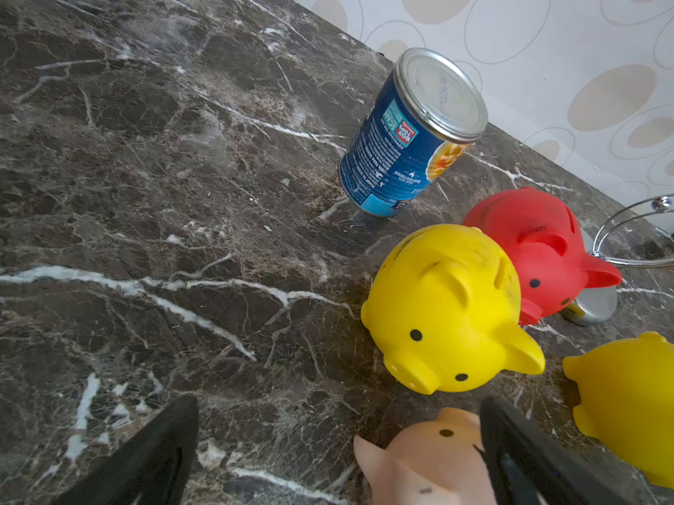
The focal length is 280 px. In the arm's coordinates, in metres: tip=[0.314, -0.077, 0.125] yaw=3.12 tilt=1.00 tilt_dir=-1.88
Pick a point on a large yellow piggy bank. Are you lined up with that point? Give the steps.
Large yellow piggy bank: pixel (439, 312)
Where the gripper would land if lowered vertically: (267, 408)
Gap right in the image ~ 0.077 m
Gap up in the image ~ 0.047 m
Image right, in the arm's axes = (cos(yaw), sin(yaw)) = (cos(3.12), sin(3.12)) = (-1.000, 0.022)
Image up, in the arm's axes = (-sin(yaw), cos(yaw)) = (-0.022, -1.000)
Move = gap right * image right + gap up * image up = 0.077 * (-1.000, 0.022) + 0.047 * (-0.022, -1.000) = (-0.078, -0.045) m
Target = tip + move = (0.314, -0.077) + (-0.078, -0.045) = (0.236, -0.122) m
Length of the move = sqrt((-0.078)**2 + (-0.045)**2) = 0.090 m
Lined up (within 0.02 m)? 0.090 >= 0.02, so no
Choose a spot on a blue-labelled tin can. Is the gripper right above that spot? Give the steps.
Blue-labelled tin can: pixel (426, 120)
Where the gripper would land if lowered vertically: (267, 408)
Gap right in the image ~ 0.069 m
Gap up in the image ~ 0.169 m
Image right, in the arm's axes = (cos(yaw), sin(yaw)) = (cos(3.12), sin(3.12)) = (-1.000, 0.022)
Image up, in the arm's axes = (-sin(yaw), cos(yaw)) = (-0.022, -1.000)
Move = gap right * image right + gap up * image up = 0.069 * (-1.000, 0.022) + 0.169 * (-0.022, -1.000) = (-0.073, -0.167) m
Target = tip + move = (0.314, -0.077) + (-0.073, -0.167) = (0.241, -0.244) m
Length of the move = sqrt((-0.073)**2 + (-0.167)**2) = 0.182 m
Lined up (within 0.02 m)? 0.182 >= 0.02, so no
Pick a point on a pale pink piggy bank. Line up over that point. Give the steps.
Pale pink piggy bank: pixel (429, 469)
Where the gripper would land if lowered vertically: (267, 408)
Gap right in the image ~ 0.072 m
Gap up in the image ~ -0.025 m
Image right, in the arm's axes = (cos(yaw), sin(yaw)) = (cos(3.12), sin(3.12)) = (-1.000, 0.022)
Image up, in the arm's axes = (-sin(yaw), cos(yaw)) = (-0.022, -1.000)
Move = gap right * image right + gap up * image up = 0.072 * (-1.000, 0.022) + (-0.025) * (-0.022, -1.000) = (-0.071, 0.027) m
Target = tip + move = (0.314, -0.077) + (-0.071, 0.027) = (0.243, -0.050) m
Length of the move = sqrt((-0.071)**2 + 0.027**2) = 0.076 m
Already lined up (within 0.02 m)? 0.076 >= 0.02, so no
